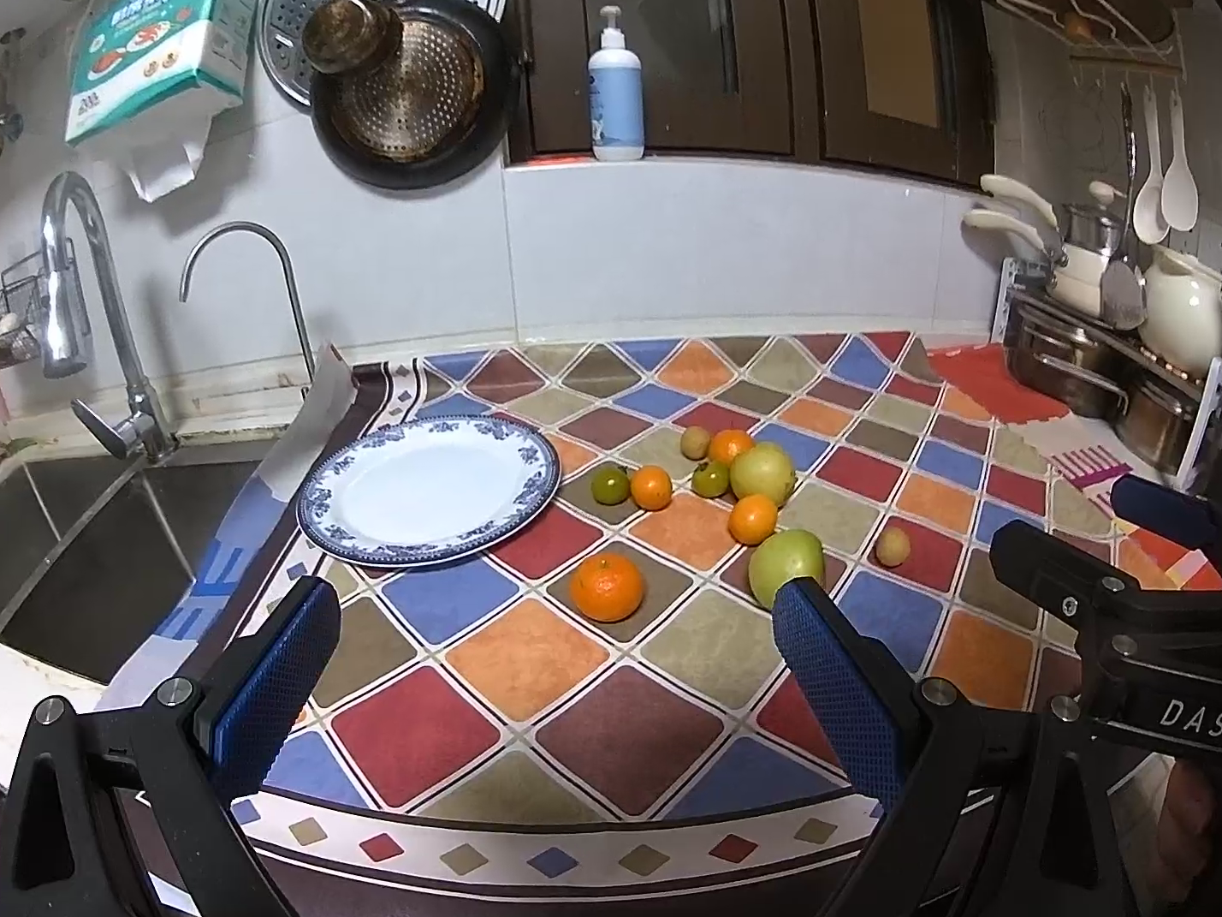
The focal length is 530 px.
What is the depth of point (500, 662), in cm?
27.2
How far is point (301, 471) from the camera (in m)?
0.476
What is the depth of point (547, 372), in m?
0.601
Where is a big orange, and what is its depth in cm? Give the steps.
Position in the image: (607, 581)
Edge pixels: (582, 562), (633, 613)
Size in the image = sqrt((633 - 582)**2 + (613 - 562)**2) = 72 px
Real size ~ 4.2 cm
Distance from the camera = focal length * real size / size in the image = 530 * 4.2 / 72 = 30.9 cm
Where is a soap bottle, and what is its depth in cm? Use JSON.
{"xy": [616, 71], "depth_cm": 47.3}
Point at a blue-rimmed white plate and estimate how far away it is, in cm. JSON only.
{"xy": [422, 492], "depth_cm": 42.4}
